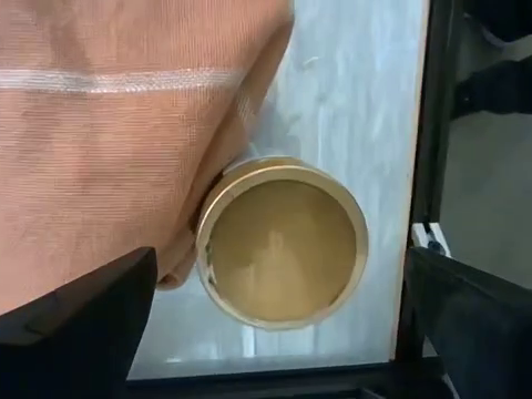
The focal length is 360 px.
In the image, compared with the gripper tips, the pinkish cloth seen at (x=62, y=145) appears higher.
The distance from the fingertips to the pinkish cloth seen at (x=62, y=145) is 0.09m.
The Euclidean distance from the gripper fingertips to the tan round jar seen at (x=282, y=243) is 0.03m.
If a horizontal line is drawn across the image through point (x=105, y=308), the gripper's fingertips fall above it.
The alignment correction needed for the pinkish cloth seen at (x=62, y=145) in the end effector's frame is 0.08m left and 0.03m up.
